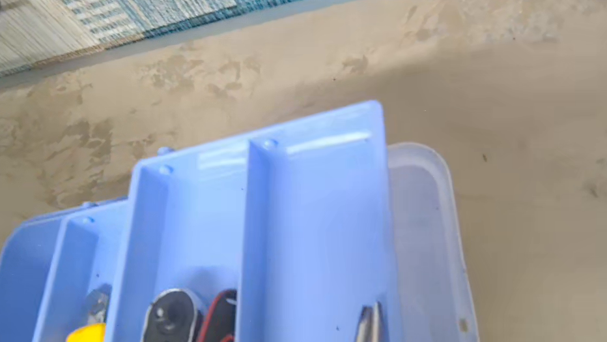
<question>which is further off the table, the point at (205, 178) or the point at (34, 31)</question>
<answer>point at (205, 178)</answer>
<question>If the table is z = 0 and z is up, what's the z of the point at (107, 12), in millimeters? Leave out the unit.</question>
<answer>24</answer>
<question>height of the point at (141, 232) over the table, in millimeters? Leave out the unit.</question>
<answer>119</answer>
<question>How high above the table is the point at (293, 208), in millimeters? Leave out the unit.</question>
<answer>110</answer>
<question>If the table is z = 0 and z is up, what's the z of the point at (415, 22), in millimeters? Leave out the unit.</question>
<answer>0</answer>
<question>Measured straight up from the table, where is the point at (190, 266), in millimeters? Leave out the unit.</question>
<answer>110</answer>
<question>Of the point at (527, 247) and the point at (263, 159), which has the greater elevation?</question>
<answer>point at (263, 159)</answer>
